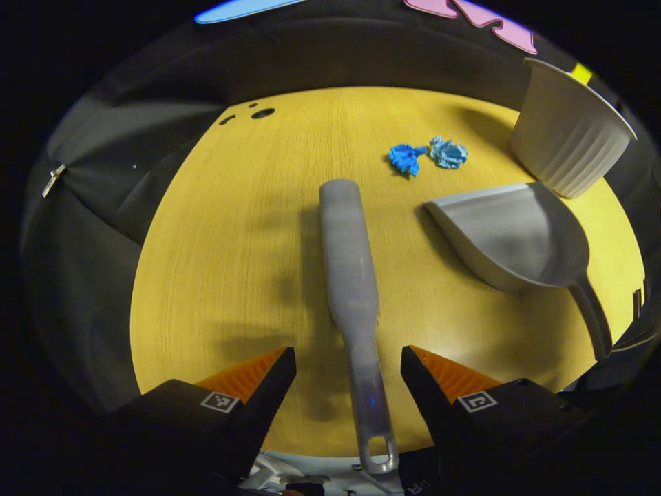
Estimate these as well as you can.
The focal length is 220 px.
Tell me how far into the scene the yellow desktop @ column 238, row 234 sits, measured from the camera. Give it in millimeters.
I'd estimate 247mm.
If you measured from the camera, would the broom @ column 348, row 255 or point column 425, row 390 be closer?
Point column 425, row 390, I think.
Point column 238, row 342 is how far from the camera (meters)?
The camera is 0.184m from point column 238, row 342.
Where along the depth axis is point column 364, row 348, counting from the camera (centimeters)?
11.9cm or so.
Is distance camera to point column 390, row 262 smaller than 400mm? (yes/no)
yes
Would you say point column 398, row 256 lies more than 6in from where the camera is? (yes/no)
yes
